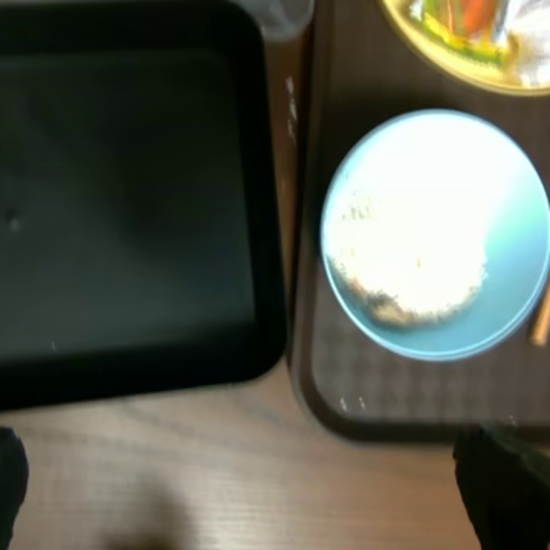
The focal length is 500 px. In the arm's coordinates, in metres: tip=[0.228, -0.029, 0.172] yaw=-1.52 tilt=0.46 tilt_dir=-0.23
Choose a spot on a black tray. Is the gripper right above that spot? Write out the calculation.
Black tray: at (14, 246)
Spot straight below the gripper: (190, 331)
Gap right in the image ≈ -0.093 m
Gap up in the image ≈ 0.045 m
Image right, in the arm's axes = (cos(yaw), sin(yaw)) = (cos(-1.52), sin(-1.52)) = (0.051, -0.999)
Image up, in the arm's axes = (-sin(yaw), cos(yaw)) = (0.999, 0.051)
Move = gap right * image right + gap up * image up = -0.093 * (0.051, -0.999) + 0.045 * (0.999, 0.051) = (0.040, 0.095) m
Goal = tip + move = (0.228, -0.029) + (0.040, 0.095) = (0.268, 0.066) m
Distance to move = sqrt(0.040^2 + 0.095^2) = 0.103 m
Lined up (within 0.02 m)? 0.103 >= 0.02, so no
